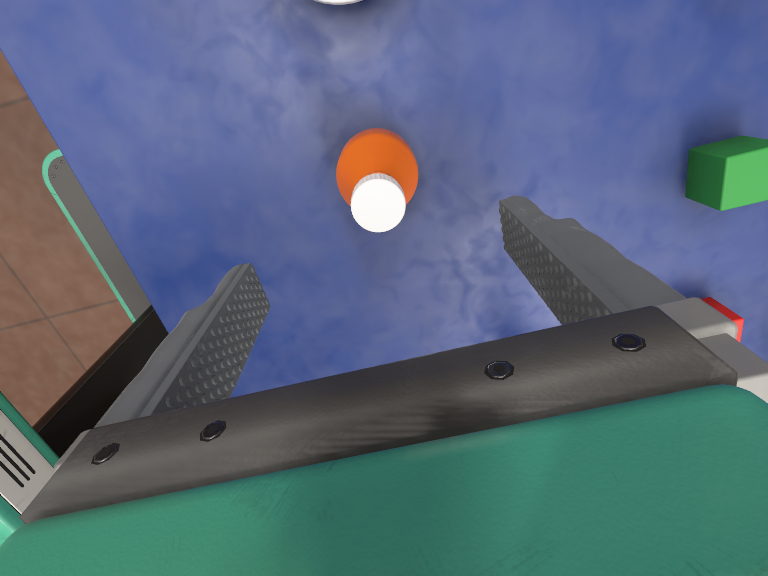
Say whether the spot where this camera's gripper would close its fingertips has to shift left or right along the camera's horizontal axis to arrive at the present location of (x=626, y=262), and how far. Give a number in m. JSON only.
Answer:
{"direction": "right", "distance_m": 0.065}

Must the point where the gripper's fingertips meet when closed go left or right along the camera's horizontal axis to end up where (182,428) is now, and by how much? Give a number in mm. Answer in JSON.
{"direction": "left", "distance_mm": 34}

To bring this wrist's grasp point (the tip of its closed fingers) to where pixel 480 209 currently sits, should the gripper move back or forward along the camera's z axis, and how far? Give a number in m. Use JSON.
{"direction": "forward", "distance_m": 0.196}

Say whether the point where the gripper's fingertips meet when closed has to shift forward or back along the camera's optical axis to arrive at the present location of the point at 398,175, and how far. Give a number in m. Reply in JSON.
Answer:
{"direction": "forward", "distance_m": 0.102}

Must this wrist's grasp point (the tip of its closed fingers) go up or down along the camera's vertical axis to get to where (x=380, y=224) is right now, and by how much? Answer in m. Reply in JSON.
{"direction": "up", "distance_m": 0.026}

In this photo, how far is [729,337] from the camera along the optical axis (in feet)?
0.251

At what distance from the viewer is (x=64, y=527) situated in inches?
2.39

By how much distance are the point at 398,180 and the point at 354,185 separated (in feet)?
0.101

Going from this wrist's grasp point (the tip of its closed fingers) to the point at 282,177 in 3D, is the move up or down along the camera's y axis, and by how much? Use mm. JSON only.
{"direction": "up", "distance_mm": 83}

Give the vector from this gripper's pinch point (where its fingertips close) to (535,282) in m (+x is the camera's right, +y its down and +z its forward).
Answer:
(0.056, 0.012, -0.039)

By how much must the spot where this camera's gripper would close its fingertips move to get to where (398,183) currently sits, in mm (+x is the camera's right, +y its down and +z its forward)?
(12, -52, 78)

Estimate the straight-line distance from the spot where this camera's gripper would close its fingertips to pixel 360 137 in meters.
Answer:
0.164

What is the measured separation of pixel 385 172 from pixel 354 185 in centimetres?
2.4

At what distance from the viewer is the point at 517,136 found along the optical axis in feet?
1.156

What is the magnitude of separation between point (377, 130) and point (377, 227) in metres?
0.109

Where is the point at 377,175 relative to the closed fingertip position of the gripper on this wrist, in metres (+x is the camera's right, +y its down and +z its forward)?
(-0.002, -0.055, 0.071)

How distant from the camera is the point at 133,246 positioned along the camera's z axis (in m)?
0.390

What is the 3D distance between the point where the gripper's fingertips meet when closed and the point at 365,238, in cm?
20.9

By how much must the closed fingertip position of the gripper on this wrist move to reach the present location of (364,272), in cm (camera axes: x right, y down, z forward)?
(-1.7, -0.1, 22.2)

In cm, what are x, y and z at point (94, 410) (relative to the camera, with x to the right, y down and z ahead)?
(-44.3, 18.7, 63.3)
